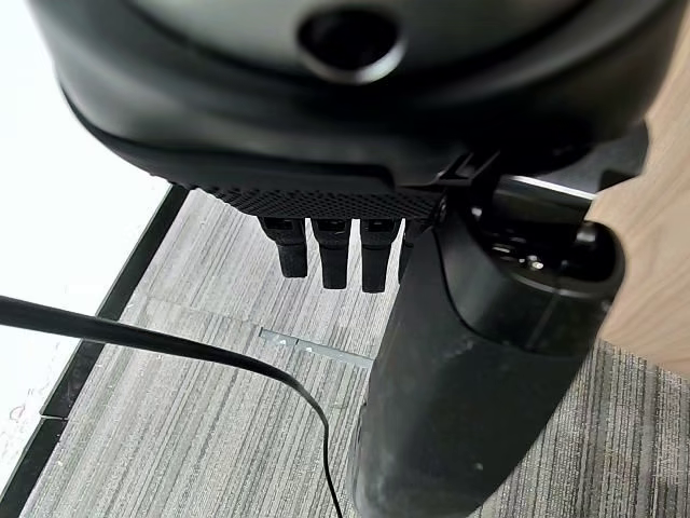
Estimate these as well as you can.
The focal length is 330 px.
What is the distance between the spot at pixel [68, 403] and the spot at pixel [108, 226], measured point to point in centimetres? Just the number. 34.4
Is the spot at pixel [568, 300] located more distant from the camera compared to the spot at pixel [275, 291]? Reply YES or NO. NO
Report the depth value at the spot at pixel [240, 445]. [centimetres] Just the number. 52.2
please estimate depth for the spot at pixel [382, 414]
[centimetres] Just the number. 6.9
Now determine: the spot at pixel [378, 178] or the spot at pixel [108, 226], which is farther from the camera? spot at pixel [108, 226]
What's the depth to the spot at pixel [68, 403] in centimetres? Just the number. 61.2
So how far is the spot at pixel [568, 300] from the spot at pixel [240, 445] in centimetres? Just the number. 59.0
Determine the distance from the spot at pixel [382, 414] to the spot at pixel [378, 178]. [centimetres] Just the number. 4.8
